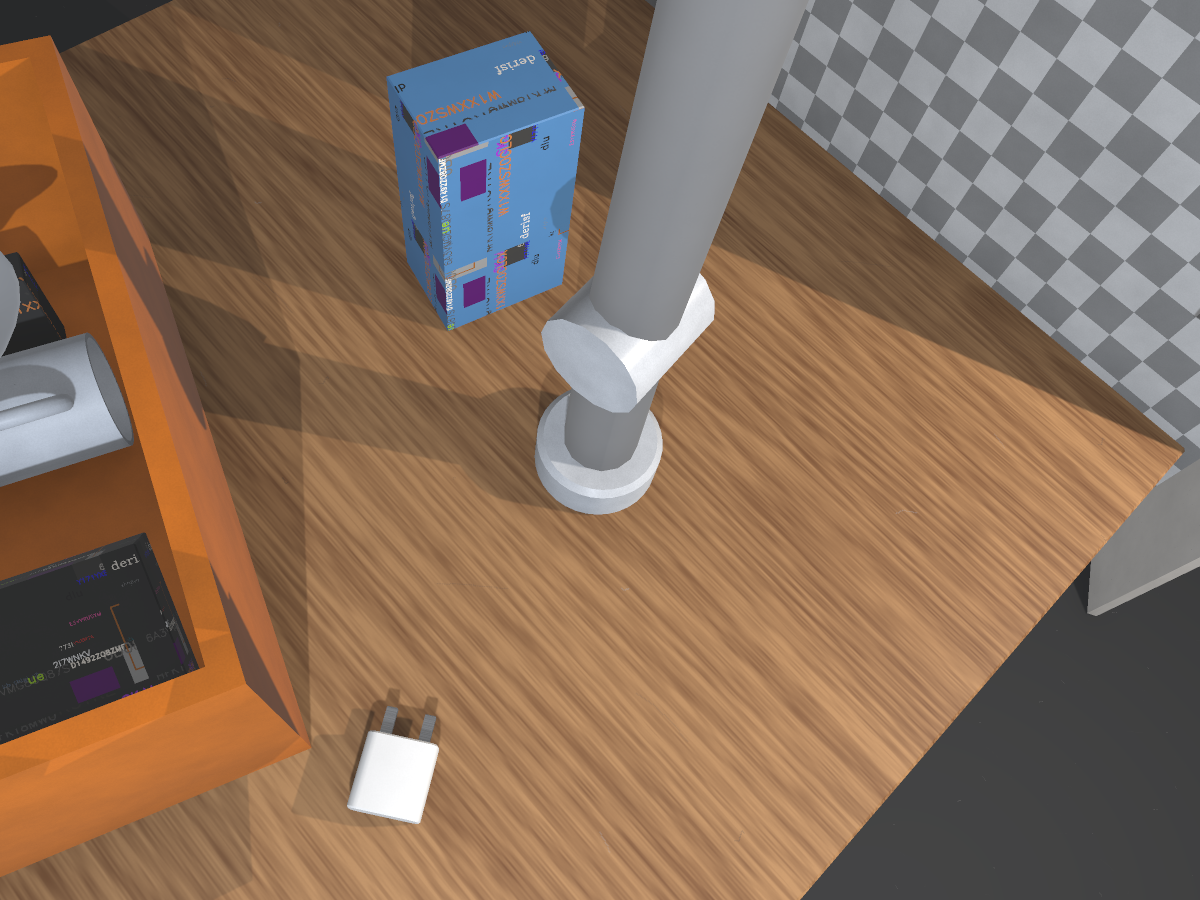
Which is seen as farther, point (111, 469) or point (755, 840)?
point (111, 469)

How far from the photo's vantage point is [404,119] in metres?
0.543

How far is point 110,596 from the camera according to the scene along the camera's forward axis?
482mm

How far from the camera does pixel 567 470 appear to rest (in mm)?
599

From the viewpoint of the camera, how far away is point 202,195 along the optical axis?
2.291 feet

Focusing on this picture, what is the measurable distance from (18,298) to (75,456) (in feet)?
0.419

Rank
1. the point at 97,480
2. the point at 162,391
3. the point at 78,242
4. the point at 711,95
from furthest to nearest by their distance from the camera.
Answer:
the point at 78,242
the point at 97,480
the point at 162,391
the point at 711,95

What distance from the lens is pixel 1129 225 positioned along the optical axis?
62.6 cm

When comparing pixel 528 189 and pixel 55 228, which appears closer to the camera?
pixel 528 189

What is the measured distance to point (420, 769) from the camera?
529 mm

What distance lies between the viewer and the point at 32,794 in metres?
0.402

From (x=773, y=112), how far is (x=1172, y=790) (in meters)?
1.120

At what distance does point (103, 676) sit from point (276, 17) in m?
0.548

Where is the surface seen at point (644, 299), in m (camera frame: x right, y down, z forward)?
(0.020, -0.067, 0.431)

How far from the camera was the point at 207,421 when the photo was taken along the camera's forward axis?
62.4 centimetres

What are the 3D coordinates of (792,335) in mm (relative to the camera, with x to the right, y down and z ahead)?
(139, -83, 703)

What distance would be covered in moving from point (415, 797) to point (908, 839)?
953 millimetres

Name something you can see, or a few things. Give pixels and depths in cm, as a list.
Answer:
- box (485,175): 55.0 cm
